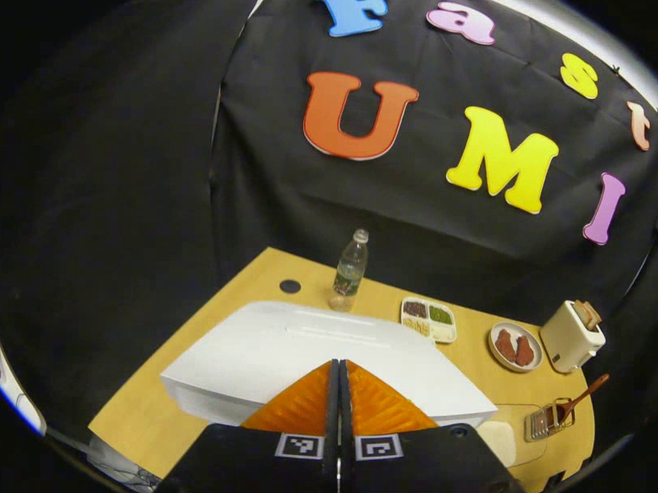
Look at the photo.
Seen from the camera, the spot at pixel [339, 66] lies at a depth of 0.558 metres.
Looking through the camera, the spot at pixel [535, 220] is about 0.621 metres away.
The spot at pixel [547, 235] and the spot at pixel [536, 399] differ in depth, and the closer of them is the spot at pixel [536, 399].
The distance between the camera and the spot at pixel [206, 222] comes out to 0.800 metres.
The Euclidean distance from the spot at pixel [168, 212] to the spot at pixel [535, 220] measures 1.128 metres.
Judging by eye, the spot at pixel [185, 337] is 0.399 metres from the camera.
